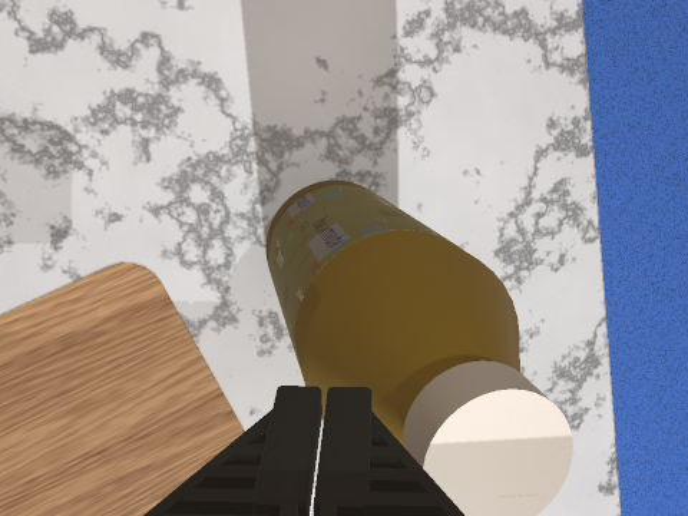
Work out how far the bottle seen at x=417, y=346 is from the camera's viewpoint. Measure in centimeters. Roughly is fine.
14cm.
What's the range from the camera to the surface at x=685, y=245 (centimeters)? Roughly is fine.
113cm.
Using depth, how far is the surface at x=297, y=333 from the bottle seen at x=417, y=346 (centimeters)? Roughly is fine.
5cm.
